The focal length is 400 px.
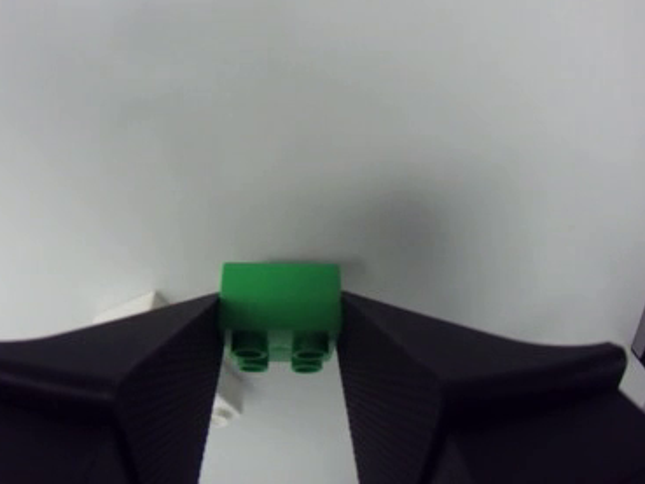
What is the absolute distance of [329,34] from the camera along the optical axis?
0.319 ft

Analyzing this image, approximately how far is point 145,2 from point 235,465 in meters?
0.245

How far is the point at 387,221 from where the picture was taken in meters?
0.133

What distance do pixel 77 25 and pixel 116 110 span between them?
0.093ft

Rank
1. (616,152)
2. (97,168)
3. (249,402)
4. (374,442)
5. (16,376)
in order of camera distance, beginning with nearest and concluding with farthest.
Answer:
(16,376) < (374,442) < (97,168) < (616,152) < (249,402)

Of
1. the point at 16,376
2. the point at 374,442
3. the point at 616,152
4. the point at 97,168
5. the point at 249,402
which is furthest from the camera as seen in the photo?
the point at 249,402

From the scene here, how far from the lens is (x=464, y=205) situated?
0.444 feet

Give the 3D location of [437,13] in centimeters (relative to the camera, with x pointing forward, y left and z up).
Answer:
(9.8, -3.5, 6.4)

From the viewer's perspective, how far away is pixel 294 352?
4.07 inches

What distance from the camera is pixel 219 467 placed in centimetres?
21.8

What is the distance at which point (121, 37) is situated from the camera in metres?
0.087

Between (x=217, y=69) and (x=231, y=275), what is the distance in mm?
56

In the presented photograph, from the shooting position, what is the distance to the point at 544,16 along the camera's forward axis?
0.101 meters

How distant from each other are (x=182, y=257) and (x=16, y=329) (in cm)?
9.6

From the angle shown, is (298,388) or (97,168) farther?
(298,388)

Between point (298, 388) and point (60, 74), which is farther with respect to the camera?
point (298, 388)

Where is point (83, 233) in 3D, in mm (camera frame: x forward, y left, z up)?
(117, 81, 1)

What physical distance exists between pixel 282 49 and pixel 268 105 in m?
0.016

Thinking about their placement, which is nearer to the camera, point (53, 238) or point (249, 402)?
point (53, 238)

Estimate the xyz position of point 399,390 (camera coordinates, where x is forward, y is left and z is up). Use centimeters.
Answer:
(6.1, -1.3, -2.4)

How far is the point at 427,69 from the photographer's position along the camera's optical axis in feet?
0.350

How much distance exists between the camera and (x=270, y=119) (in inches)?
4.25

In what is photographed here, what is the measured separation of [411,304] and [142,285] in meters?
0.104
